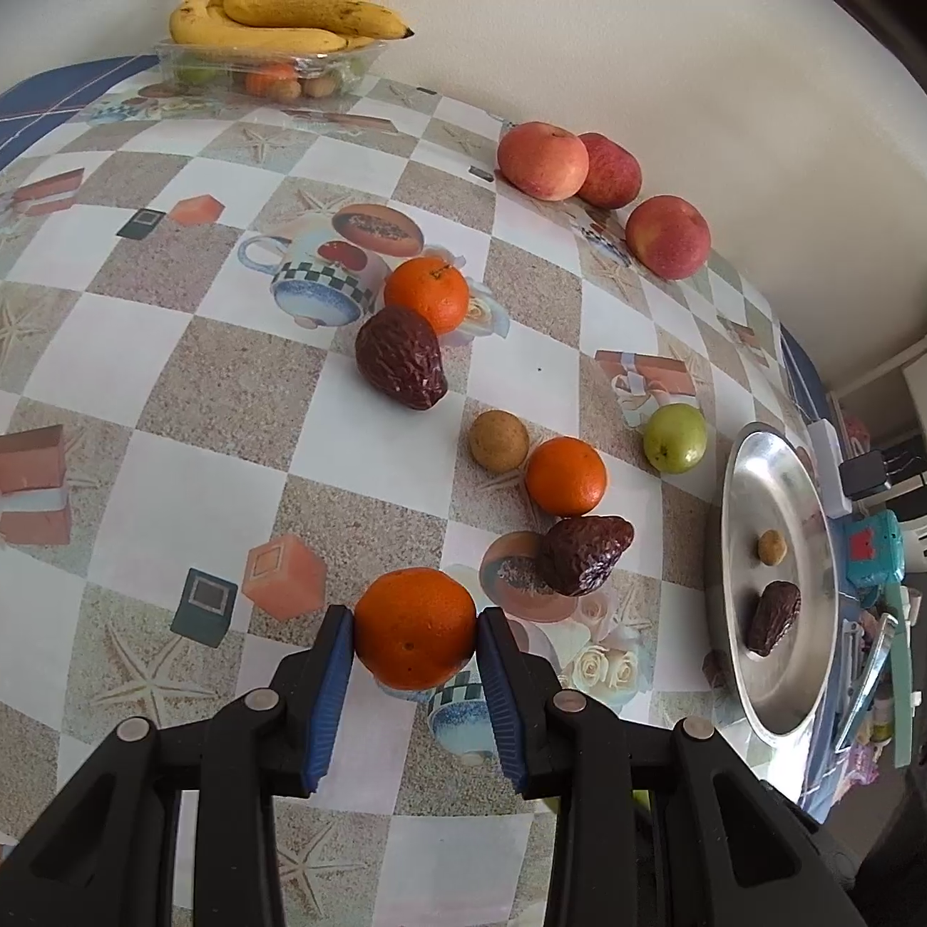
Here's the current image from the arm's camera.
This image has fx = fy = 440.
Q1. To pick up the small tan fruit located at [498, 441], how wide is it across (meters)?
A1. 0.027 meters

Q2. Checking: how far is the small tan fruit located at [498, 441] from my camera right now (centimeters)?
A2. 17.3 centimeters

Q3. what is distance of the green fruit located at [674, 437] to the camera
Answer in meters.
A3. 0.201 meters

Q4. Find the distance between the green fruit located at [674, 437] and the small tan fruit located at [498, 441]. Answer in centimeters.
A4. 10.8 centimeters

